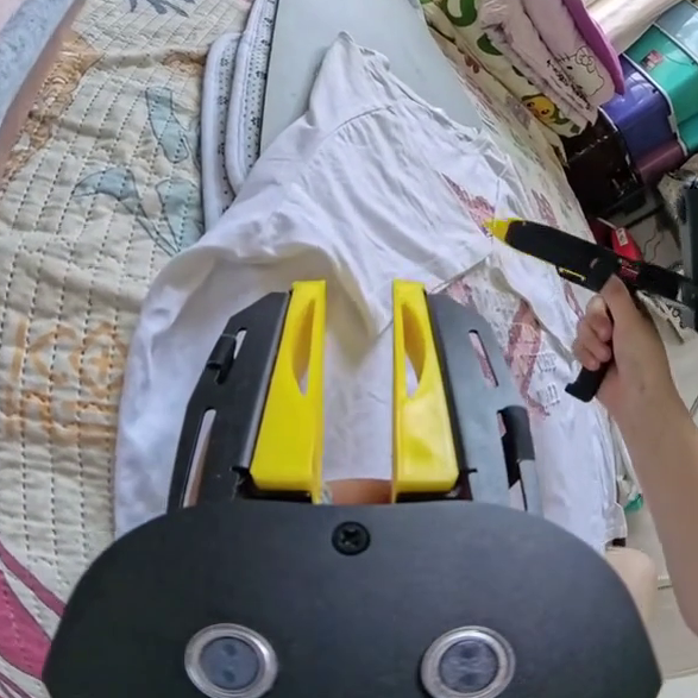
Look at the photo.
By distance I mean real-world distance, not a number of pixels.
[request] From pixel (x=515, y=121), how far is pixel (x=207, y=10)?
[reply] 105.4 centimeters.
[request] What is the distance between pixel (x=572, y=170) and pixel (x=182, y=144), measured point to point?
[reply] 186.3 centimeters.
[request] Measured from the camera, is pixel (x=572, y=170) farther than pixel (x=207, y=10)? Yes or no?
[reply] Yes.
